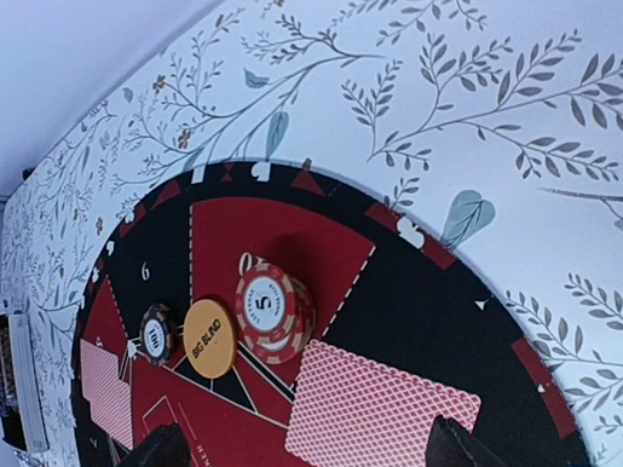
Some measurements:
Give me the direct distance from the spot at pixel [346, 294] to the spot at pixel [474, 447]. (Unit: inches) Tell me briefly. It's about 4.7 inches.
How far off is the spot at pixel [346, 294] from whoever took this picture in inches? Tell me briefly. Depth: 7.5 inches.
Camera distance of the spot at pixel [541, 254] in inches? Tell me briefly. The camera is 5.6 inches from the spot at pixel [541, 254].
